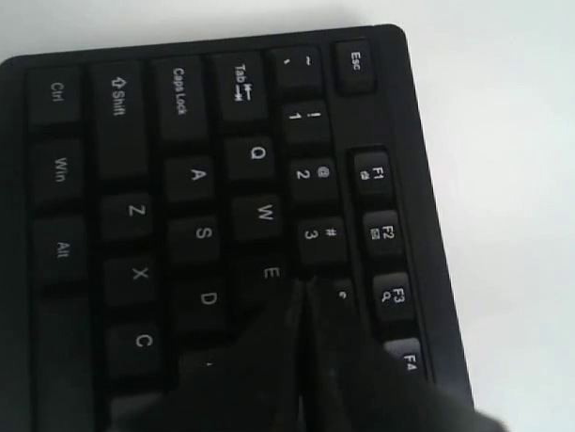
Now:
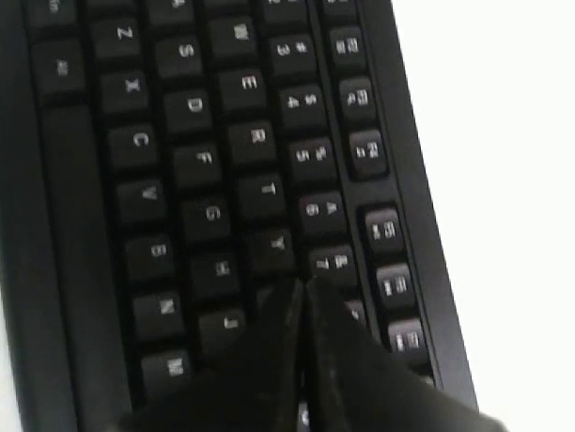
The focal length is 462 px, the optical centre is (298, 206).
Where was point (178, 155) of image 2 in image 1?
[186, 364]
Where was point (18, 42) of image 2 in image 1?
[17, 221]
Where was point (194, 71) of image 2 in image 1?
[212, 262]
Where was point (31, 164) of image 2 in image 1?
[17, 365]
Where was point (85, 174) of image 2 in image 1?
[77, 384]
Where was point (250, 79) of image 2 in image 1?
[273, 274]
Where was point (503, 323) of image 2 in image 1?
out of view
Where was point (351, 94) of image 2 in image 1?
[387, 296]
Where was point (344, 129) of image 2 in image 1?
[377, 336]
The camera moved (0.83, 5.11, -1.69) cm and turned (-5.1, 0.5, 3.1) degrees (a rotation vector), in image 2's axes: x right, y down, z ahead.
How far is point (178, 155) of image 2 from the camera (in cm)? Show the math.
Same point in image 1: (186, 364)
Lens distortion: small
With the camera's turn undone = (186, 364) rotated by (5.1, -0.5, -3.1) degrees = (192, 325)
Parallax in y = 325 - 155 = 170 px
Pixels from centre = 325 - 206 = 119 px
Depth = (focal length * move down - pixels from centre * move ahead) / parallax = (462 * 5.11 - 119 * (-1.69)) / 170 = (2360.82 - (-201.11)) / 170 = 2561.93 / 170 = 15.1 cm
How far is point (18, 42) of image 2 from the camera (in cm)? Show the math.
Same point in image 1: (17, 221)
Lens distortion: small
With the camera's turn undone = (17, 221) rotated by (5.1, -0.5, -3.1) degrees = (12, 195)
Parallax in y = 195 - 42 = 153 px
Pixels from centre = 195 - 206 = -11 px
Depth = (focal length * move down - pixels from centre * move ahead) / parallax = (462 * 5.11 - (-11) * (-1.69)) / 153 = (2360.82 - 18.59) / 153 = 2342.23 / 153 = 15.3 cm
